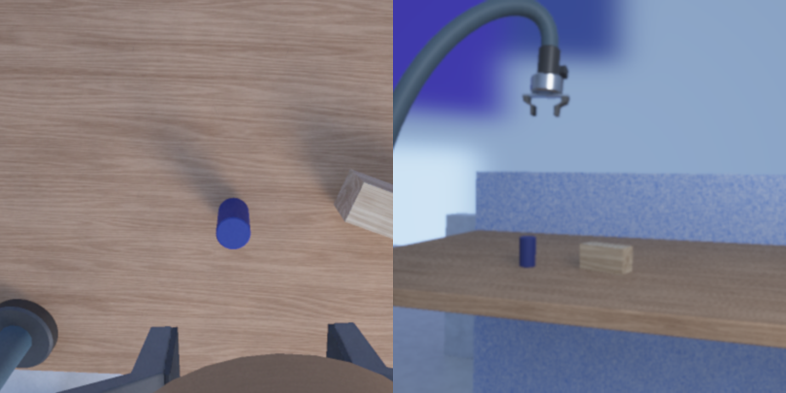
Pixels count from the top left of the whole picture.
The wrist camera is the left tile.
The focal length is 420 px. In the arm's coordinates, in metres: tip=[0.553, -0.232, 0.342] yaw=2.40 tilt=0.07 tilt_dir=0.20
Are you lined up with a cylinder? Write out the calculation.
Cylinder: pixel (233, 223)
Spot straight below the gripper: (241, 146)
Offset right in the picture ≈ -0.009 m
Offset up in the picture ≈ -0.065 m
Picture right, in the arm's axes = (cos(yaw), sin(yaw)) = (cos(2.40), sin(2.40)) = (-0.737, 0.675)
Picture up, in the arm's axes = (-sin(yaw), cos(yaw)) = (-0.675, -0.737)
Move = offset right × picture right + offset up × picture up = -0.009 × (-0.737, 0.675) + (-0.065) × (-0.675, -0.737) = (0.051, 0.042) m
Target = tip + move = (0.553, -0.232) + (0.051, 0.042) = (0.604, -0.190) m
Length of the move = √(0.051² + 0.042²) = 0.066 m
Lined up (within 0.02 m)? 0.066 ≥ 0.02, so no
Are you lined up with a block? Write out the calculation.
Block: pixel (392, 212)
Spot straight below the gripper: (241, 146)
Offset right in the picture ≈ 0.150 m
Offset up in the picture ≈ -0.056 m
Picture right, in the arm's axes = (cos(yaw), sin(yaw)) = (cos(2.40), sin(2.40)) = (-0.737, 0.675)
Picture up, in the arm's axes = (-sin(yaw), cos(yaw)) = (-0.675, -0.737)
Move = offset right × picture right + offset up × picture up = 0.150 × (-0.737, 0.675) + (-0.056) × (-0.675, -0.737) = (-0.073, 0.143) m
Target = tip + move = (0.553, -0.232) + (-0.073, 0.143) = (0.480, -0.089) m
Length of the move = √((-0.073)² + 0.143²) = 0.161 m
Lined up (within 0.02 m)? 0.161 ≥ 0.02, so no
